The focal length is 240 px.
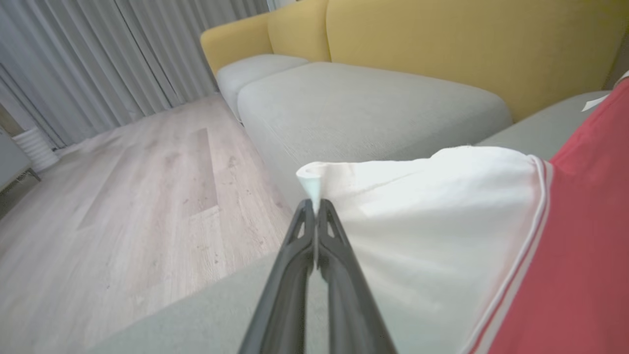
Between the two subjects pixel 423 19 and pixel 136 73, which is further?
pixel 136 73

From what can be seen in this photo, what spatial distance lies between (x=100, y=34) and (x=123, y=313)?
10.096 feet

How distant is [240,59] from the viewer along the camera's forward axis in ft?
7.51

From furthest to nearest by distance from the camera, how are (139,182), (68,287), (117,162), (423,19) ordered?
(117,162) → (139,182) → (68,287) → (423,19)

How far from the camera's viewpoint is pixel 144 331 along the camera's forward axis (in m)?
0.26

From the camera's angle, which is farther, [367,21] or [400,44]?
[367,21]

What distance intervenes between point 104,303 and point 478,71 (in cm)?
134.7

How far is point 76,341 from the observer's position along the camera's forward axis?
66.4 cm

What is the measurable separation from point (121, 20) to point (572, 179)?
3.60 meters

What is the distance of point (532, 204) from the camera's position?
0.23m

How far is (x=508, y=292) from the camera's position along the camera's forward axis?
194 millimetres

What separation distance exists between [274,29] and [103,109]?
7.390 ft

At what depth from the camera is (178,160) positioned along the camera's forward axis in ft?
5.16

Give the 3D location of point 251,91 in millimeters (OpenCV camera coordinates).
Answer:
(-293, -447, 1116)

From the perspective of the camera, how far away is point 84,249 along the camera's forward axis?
1.01 m

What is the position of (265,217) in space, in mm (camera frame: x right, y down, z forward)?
(-186, 115, 923)

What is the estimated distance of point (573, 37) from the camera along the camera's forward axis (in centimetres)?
47.5
